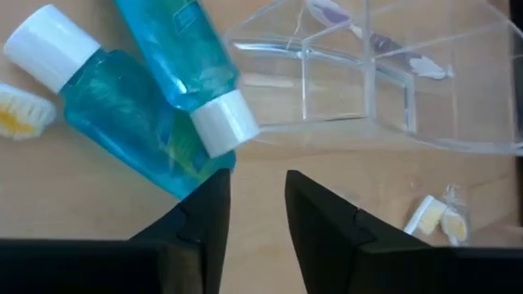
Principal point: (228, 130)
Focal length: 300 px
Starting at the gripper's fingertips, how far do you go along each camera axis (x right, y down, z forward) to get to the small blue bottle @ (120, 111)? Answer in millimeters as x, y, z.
[-49, -26, -3]

